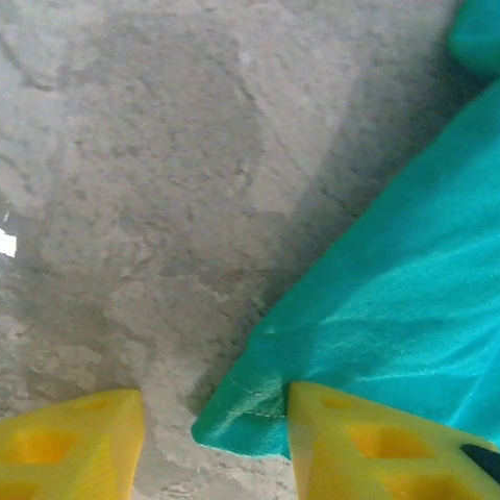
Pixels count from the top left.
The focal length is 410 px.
[request] If the end effector should aim straight at the teal cloth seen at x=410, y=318, what in-plane move is needed? Use mm. Leave out the unit. Count left and down as positive.
[reply] [-42, -22]
[request] Compute the depth of the teal cloth in camera coordinates. Use mm. Leave out the unit.
[reply] 86
